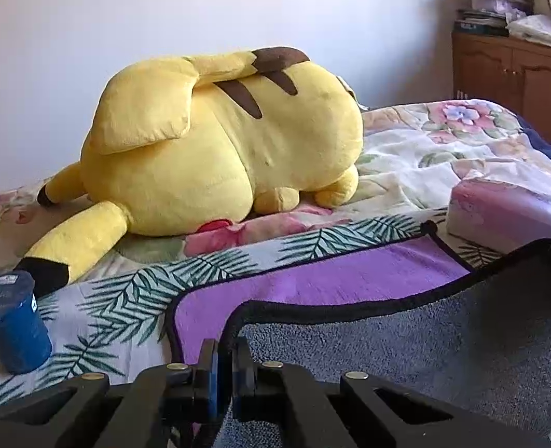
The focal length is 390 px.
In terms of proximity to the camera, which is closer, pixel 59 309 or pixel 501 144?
pixel 59 309

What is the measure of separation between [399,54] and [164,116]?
1.448 m

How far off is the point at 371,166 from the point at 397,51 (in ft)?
3.838

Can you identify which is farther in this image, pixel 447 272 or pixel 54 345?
pixel 447 272

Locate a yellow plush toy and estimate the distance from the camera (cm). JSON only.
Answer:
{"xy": [218, 147], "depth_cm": 44.5}

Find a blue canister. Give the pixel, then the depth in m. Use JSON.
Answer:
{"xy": [9, 324], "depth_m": 0.222}

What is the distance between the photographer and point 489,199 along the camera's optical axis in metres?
0.353

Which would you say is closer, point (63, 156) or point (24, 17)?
point (24, 17)

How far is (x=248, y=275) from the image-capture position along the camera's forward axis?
34.7 centimetres

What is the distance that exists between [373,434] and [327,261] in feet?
0.954

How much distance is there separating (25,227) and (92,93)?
0.939 metres

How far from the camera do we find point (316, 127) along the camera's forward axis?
1.561 ft

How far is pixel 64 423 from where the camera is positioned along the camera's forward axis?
0.199 feet

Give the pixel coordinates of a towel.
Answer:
[405,344]

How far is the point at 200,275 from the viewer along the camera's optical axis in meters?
0.358

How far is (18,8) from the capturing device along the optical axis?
1006 millimetres

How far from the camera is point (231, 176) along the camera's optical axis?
1.485 feet

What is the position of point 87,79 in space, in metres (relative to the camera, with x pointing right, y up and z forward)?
(-0.664, 0.546, 1.222)

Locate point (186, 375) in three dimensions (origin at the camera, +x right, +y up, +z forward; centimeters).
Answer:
(-2.4, -4.1, 9.7)

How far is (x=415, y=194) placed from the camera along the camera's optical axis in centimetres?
53.1
